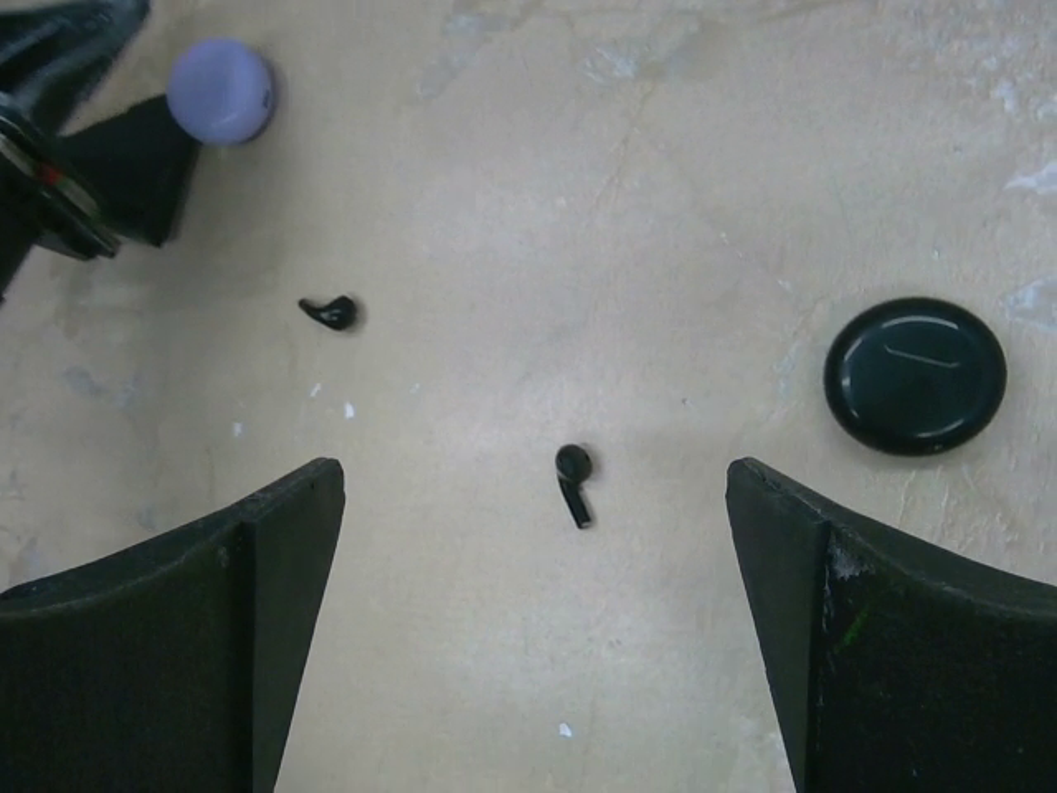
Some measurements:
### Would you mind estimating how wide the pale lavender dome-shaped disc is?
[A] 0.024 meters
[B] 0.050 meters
B

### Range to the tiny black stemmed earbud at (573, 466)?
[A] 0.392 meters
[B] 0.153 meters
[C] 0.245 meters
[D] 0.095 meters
C

